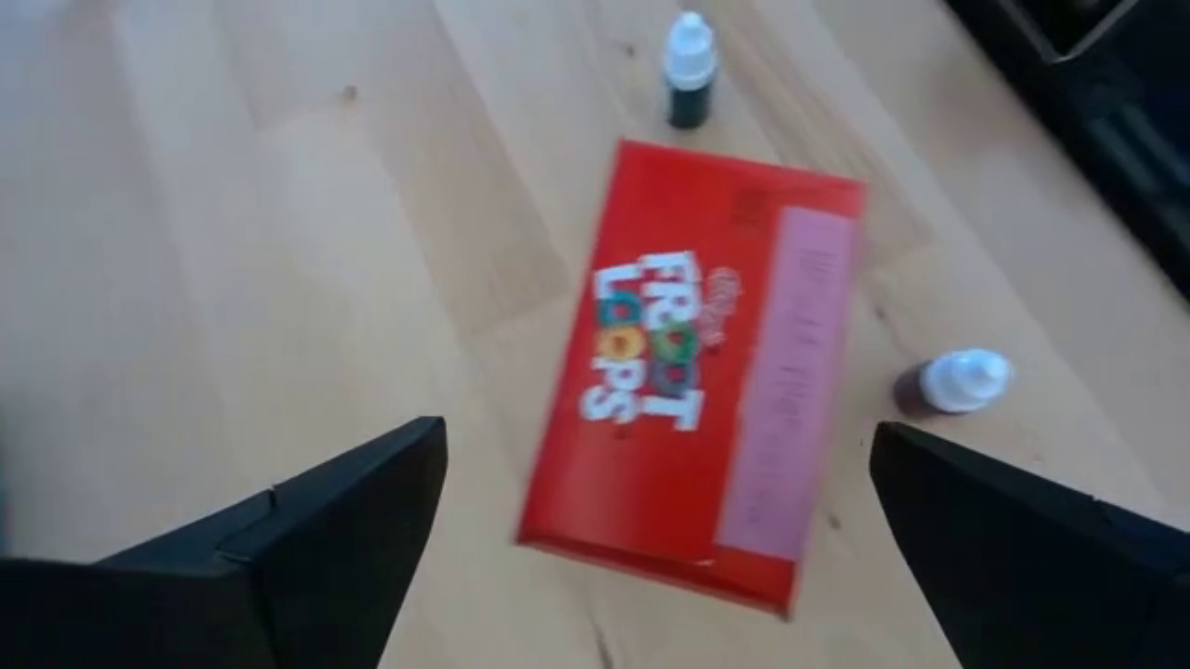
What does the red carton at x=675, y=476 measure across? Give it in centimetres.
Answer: 4.2 centimetres.
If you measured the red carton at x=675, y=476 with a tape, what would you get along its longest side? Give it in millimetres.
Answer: 68 millimetres.
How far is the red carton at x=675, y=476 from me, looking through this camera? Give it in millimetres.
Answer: 88 millimetres.
